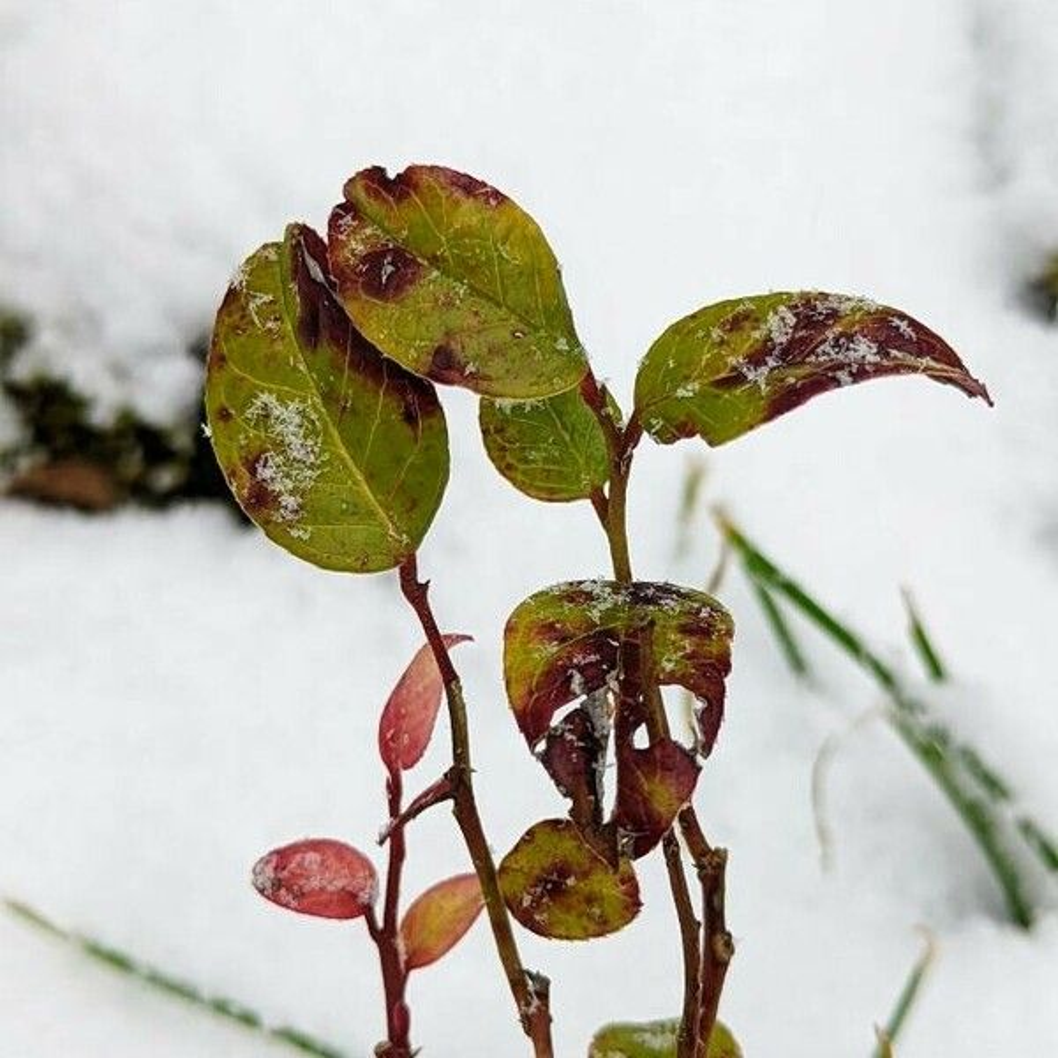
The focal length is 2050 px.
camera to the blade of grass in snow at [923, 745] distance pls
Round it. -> 22 cm.
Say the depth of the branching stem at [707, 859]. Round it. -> 15 cm.
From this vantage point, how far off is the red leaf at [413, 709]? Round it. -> 17 cm.
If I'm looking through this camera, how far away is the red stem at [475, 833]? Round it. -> 15 cm.
